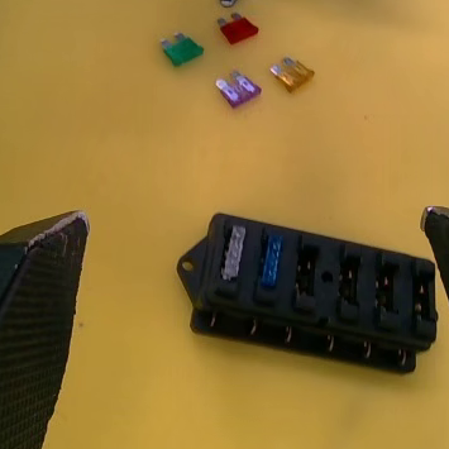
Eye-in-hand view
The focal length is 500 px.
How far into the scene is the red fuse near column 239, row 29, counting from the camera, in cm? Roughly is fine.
around 27 cm
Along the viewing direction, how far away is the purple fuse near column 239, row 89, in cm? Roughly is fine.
around 25 cm
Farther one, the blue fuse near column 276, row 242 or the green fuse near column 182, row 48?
the green fuse
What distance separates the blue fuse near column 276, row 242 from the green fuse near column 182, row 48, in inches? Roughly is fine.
around 5 in
